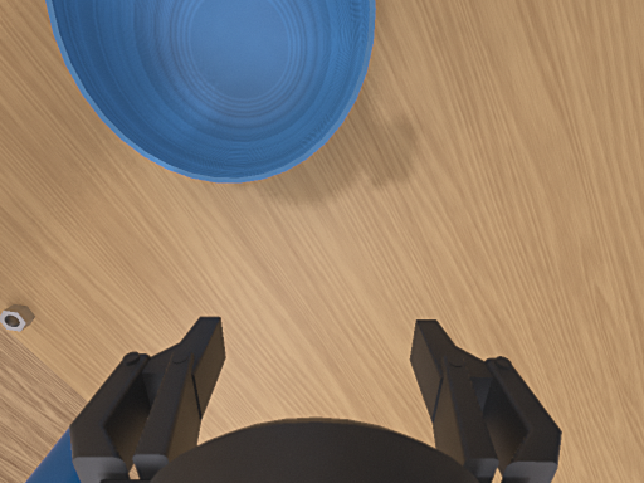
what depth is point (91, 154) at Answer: 0.24 m
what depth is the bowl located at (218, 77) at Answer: 0.21 m
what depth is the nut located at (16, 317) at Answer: 0.27 m
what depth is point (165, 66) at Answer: 0.21 m
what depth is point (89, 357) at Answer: 0.30 m
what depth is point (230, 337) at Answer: 0.29 m
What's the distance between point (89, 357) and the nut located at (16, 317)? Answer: 0.07 m
